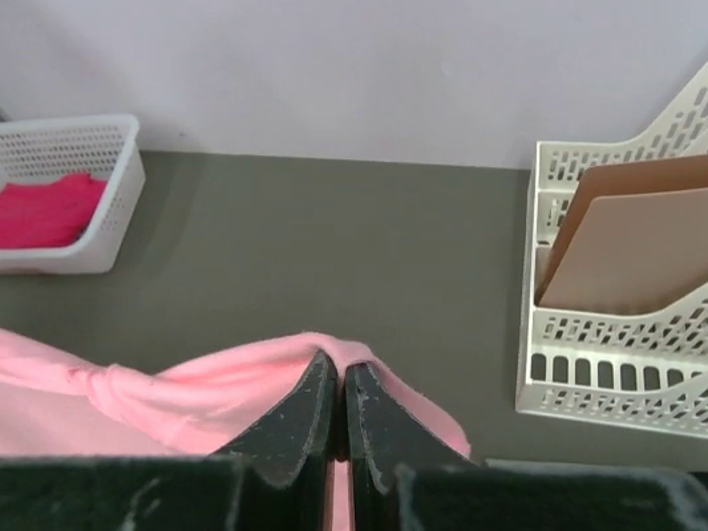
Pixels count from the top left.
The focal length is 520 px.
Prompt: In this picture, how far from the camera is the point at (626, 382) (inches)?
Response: 22.1 inches

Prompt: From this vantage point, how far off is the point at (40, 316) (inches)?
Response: 29.3 inches

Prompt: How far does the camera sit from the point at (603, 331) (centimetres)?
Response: 54.3 centimetres

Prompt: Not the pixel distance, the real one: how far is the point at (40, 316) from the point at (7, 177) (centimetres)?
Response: 32.3 centimetres

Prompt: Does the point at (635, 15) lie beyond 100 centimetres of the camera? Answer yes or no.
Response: no

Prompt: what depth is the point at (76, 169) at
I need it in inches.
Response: 34.8 inches

